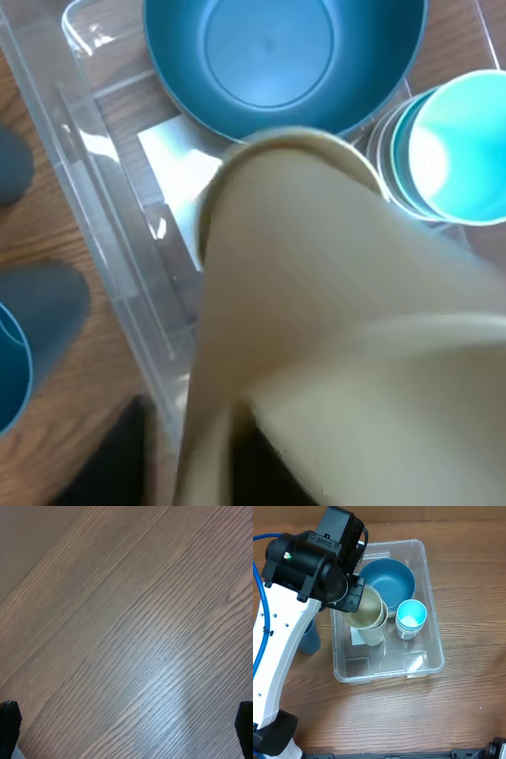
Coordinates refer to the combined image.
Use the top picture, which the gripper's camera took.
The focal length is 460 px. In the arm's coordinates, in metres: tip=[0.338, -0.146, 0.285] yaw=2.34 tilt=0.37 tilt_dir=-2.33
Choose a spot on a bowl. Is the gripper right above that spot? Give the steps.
Bowl: pixel (280, 63)
Going straight down, the gripper lands at: (195, 263)
Error right in the picture ≈ 0.063 m
Error up in the picture ≈ 0.155 m
Picture right, in the arm's axes = (cos(yaw), sin(yaw)) = (cos(2.34), sin(2.34)) = (-0.696, 0.718)
Picture up, in the arm's axes = (-sin(yaw), cos(yaw)) = (-0.718, -0.696)
Move = error right × picture right + error up × picture up = 0.063 × (-0.696, 0.718) + 0.155 × (-0.718, -0.696) = (-0.155, -0.063) m
Target = tip + move = (0.338, -0.146) + (-0.155, -0.063) = (0.183, -0.209) m
Length of the move = √((-0.155)² + (-0.063)²) = 0.167 m
Lined up (within 0.02 m)? 0.167 ≥ 0.02, so no
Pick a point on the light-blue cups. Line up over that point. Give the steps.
Light-blue cups: pixel (484, 148)
Going straight down, the gripper lands at: (195, 263)
Error right in the picture ≈ 0.173 m
Error up in the picture ≈ 0.083 m
Picture right, in the arm's axes = (cos(yaw), sin(yaw)) = (cos(2.34), sin(2.34)) = (-0.696, 0.718)
Picture up, in the arm's axes = (-sin(yaw), cos(yaw)) = (-0.718, -0.696)
Move = error right × picture right + error up × picture up = 0.173 × (-0.696, 0.718) + 0.083 × (-0.718, -0.696) = (-0.180, 0.066) m
Target = tip + move = (0.338, -0.146) + (-0.180, 0.066) = (0.158, -0.080) m
Length of the move = √((-0.180)² + 0.066²) = 0.192 m
Already lined up (within 0.02 m)? 0.192 ≥ 0.02, so no
